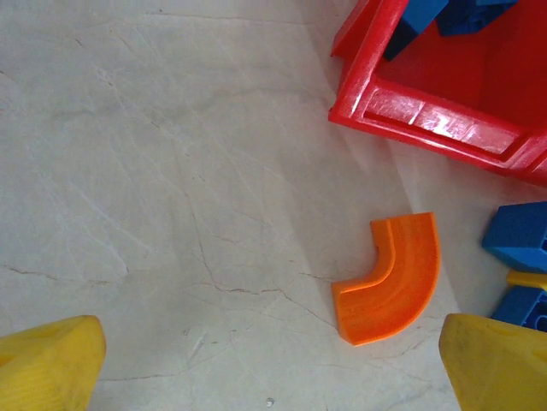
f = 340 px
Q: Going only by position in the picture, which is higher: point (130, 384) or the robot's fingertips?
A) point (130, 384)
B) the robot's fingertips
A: B
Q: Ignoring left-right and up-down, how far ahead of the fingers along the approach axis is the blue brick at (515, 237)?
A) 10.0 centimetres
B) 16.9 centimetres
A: A
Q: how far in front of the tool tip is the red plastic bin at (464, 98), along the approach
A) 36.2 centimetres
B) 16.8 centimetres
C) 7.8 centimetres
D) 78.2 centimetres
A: B
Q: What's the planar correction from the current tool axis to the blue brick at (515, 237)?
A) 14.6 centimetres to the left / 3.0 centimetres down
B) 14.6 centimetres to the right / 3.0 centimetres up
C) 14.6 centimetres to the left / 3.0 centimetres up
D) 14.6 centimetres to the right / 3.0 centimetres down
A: D
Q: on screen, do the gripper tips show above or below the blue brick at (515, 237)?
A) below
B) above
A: A
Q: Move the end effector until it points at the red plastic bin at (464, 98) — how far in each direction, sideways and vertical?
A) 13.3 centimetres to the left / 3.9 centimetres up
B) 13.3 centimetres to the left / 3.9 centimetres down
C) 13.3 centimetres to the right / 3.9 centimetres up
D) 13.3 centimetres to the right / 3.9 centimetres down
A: C
